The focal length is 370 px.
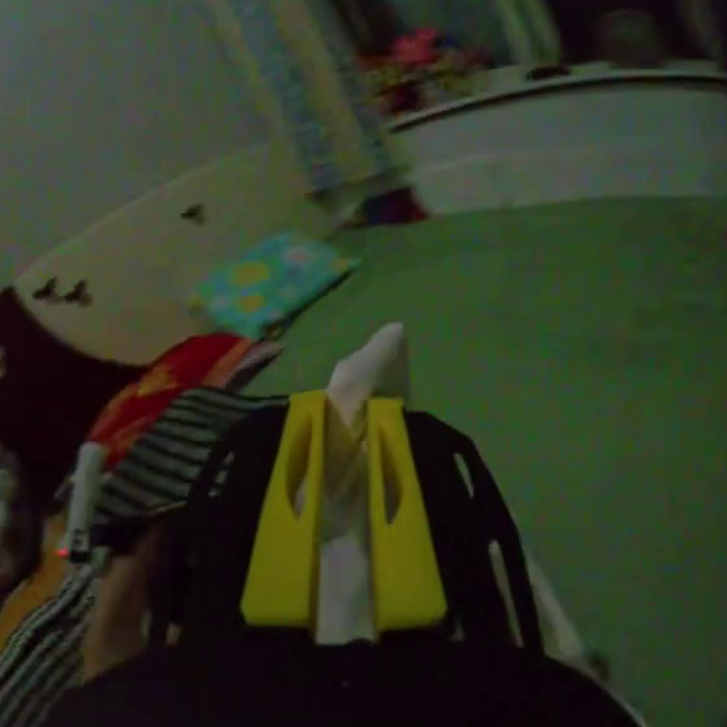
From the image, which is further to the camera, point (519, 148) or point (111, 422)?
point (519, 148)

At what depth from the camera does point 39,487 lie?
33.71 inches

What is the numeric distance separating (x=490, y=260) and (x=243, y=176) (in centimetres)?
116.0

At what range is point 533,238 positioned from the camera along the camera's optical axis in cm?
110.5

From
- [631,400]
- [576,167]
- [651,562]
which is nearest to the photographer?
[651,562]

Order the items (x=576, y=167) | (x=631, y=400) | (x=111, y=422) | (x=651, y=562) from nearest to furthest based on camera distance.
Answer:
(x=651, y=562)
(x=631, y=400)
(x=111, y=422)
(x=576, y=167)

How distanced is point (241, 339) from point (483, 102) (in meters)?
1.340

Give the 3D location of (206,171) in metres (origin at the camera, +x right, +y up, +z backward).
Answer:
(-0.661, 0.836, -1.377)

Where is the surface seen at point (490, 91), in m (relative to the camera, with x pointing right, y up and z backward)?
(0.508, 1.113, -1.214)

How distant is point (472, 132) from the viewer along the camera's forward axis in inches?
53.55

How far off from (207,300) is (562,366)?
111.3cm

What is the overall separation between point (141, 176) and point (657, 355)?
1676 mm

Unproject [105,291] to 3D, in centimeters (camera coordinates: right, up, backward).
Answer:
(-89.7, 27.5, -108.4)

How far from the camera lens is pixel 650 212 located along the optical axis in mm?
1001

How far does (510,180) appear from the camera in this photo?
4.580 ft

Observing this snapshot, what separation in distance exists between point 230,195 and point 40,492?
1.373 metres

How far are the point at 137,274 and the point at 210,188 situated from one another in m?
0.500

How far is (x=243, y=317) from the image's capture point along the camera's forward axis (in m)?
1.160

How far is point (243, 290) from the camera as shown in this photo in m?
1.226

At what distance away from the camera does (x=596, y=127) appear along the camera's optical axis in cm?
109.6

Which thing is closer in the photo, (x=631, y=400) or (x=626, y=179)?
(x=631, y=400)

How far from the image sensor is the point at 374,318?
1035 millimetres

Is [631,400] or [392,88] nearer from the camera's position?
[631,400]
